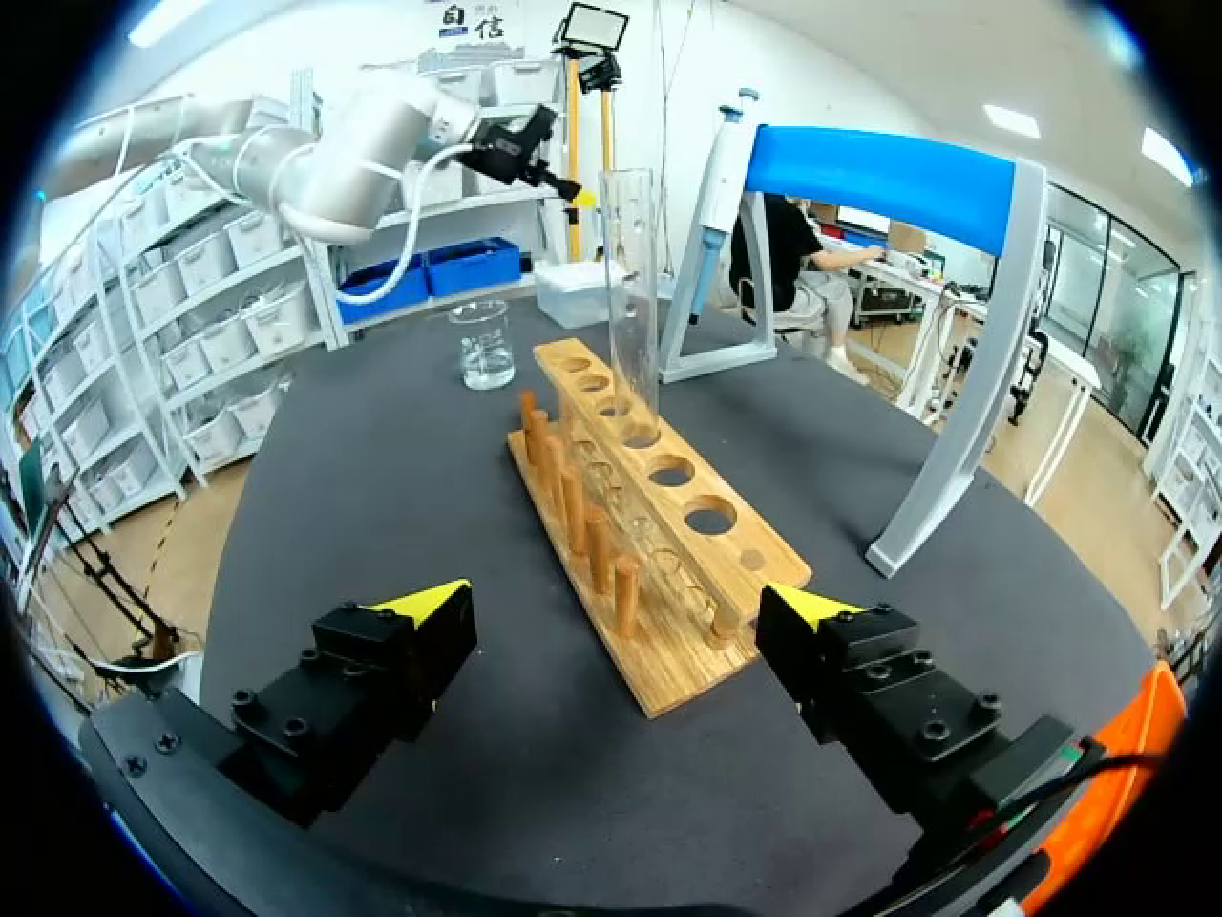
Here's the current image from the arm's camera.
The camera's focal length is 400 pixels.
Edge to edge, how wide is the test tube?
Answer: Something like 1.8 cm.
